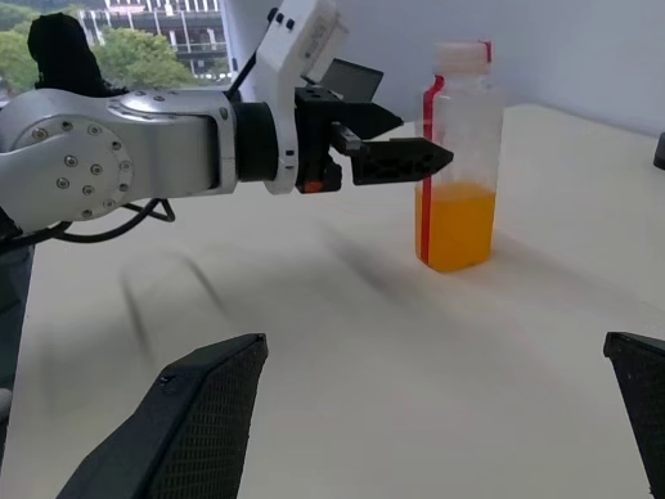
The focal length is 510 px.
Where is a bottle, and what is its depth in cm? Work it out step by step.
Location: (459, 160)
Edges: (448, 272), (468, 43)
Span in the image = √((468 − 448)² + (272 − 43)²) = 230 px
Actual span ≈ 15.9 cm
Depth = focal length × actual span ÷ span in the image = 510 × 15.9 ÷ 230 = 35.3 cm
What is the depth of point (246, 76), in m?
0.307
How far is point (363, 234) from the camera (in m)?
0.448
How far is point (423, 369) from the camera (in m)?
0.296
